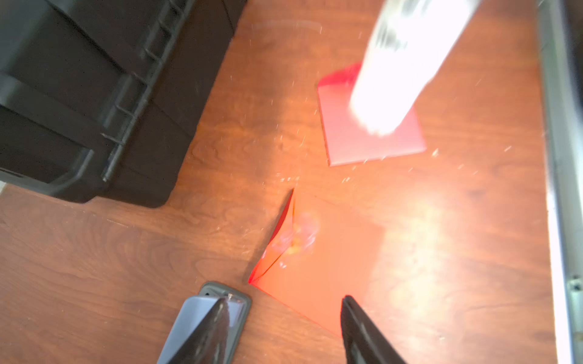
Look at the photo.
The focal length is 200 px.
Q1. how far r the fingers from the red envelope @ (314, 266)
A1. 17.6cm.

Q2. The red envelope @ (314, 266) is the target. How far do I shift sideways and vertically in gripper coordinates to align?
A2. Right: 3.5cm, then down: 11.5cm.

